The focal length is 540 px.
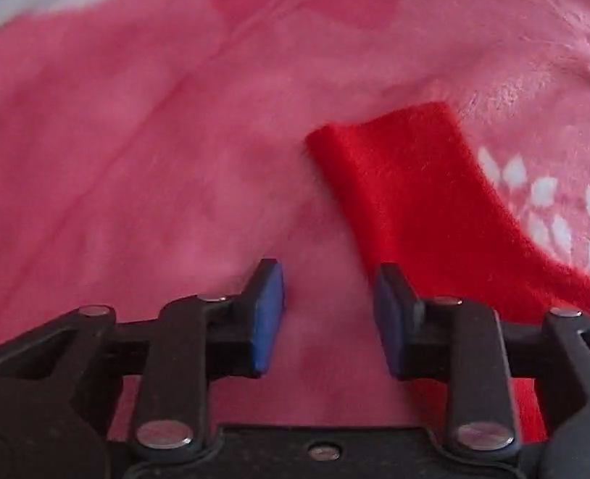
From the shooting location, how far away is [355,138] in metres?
0.183

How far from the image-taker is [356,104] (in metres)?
0.200

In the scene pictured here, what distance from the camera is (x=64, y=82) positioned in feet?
0.510

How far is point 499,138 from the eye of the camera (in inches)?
8.77

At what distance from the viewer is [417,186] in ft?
0.603

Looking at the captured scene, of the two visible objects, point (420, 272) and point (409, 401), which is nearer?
point (409, 401)

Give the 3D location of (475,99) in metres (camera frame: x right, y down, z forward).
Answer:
(0.082, -0.062, 0.228)

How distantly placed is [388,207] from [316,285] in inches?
1.54

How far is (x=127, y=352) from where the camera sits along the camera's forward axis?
9.4 centimetres

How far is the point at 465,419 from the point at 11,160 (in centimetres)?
13.3

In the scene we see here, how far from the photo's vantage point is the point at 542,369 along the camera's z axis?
92mm

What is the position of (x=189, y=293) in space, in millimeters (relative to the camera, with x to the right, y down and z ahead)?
(-28, 15, 141)

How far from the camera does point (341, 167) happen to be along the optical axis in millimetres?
175

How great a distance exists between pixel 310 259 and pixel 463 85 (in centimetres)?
12.4

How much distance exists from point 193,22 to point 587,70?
8.88 inches

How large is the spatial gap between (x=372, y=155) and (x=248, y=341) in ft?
0.345

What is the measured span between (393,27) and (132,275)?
17.0 cm

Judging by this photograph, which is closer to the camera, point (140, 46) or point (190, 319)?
point (190, 319)

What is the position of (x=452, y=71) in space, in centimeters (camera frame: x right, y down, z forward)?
(7.2, -7.6, 23.1)

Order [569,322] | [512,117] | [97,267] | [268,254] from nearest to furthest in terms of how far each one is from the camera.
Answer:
[569,322] < [97,267] < [268,254] < [512,117]

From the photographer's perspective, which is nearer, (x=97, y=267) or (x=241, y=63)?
(x=97, y=267)

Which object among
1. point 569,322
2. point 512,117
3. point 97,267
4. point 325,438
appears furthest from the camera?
point 512,117

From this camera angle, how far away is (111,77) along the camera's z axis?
0.537ft
